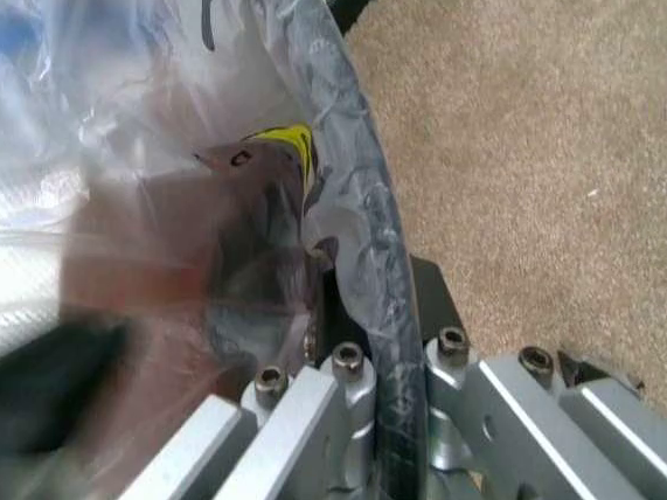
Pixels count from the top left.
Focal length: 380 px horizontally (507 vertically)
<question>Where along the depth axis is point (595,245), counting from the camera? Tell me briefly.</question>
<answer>Roughly 13.4 in from the viewpoint.</answer>
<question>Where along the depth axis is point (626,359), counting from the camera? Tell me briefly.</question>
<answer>Roughly 12.5 in from the viewpoint.</answer>
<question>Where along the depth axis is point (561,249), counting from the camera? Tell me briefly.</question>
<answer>Roughly 13.8 in from the viewpoint.</answer>
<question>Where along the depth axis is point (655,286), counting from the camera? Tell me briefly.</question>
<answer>Roughly 12.5 in from the viewpoint.</answer>
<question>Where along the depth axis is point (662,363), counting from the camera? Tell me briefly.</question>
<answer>Roughly 12.1 in from the viewpoint.</answer>
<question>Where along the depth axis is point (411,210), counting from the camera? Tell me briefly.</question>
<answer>Roughly 16.2 in from the viewpoint.</answer>
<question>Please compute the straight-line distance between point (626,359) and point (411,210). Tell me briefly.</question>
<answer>Approximately 8.3 in.</answer>
